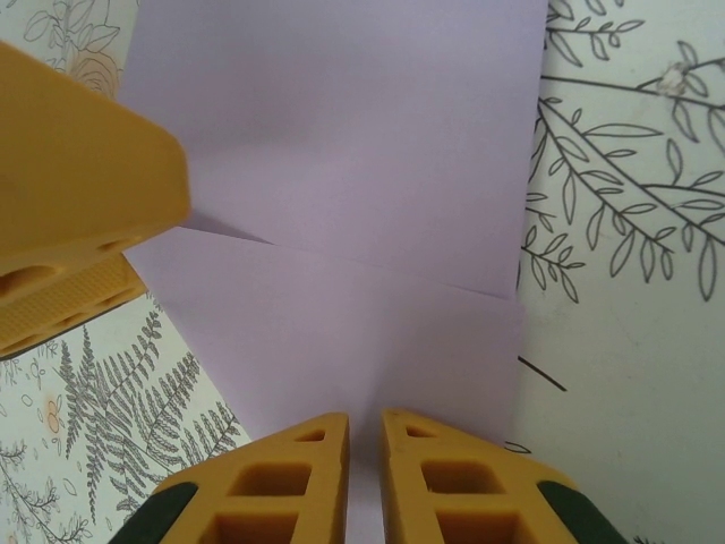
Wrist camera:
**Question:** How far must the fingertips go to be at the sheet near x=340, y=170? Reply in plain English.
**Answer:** The distance separating the sheet near x=340, y=170 from the fingertips is 0.055 m.

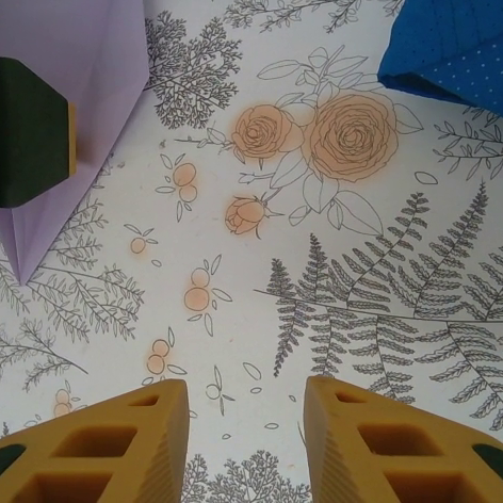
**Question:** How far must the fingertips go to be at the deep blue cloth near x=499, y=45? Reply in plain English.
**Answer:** The distance separating the deep blue cloth near x=499, y=45 from the fingertips is 0.130 m.

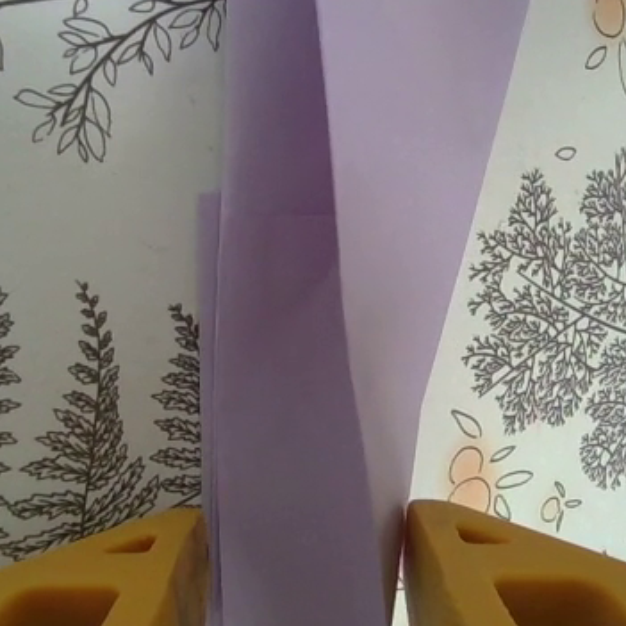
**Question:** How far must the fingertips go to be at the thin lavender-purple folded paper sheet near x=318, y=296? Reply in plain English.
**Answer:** The distance separating the thin lavender-purple folded paper sheet near x=318, y=296 from the fingertips is 0.033 m.

